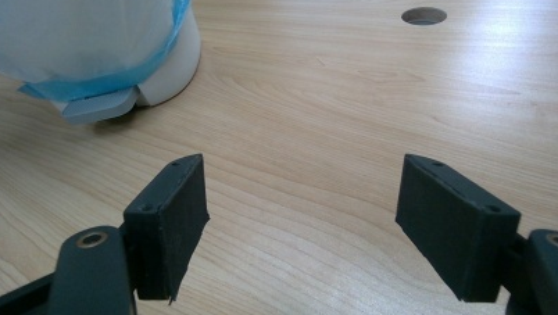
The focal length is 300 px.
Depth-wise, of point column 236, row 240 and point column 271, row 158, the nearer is point column 236, row 240.
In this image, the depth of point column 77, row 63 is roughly 261 millimetres.
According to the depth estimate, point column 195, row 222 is 91 millimetres from the camera.
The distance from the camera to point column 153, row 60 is 283 millimetres.
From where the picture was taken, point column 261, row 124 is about 271 millimetres away.
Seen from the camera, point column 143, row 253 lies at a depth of 70 millimetres.
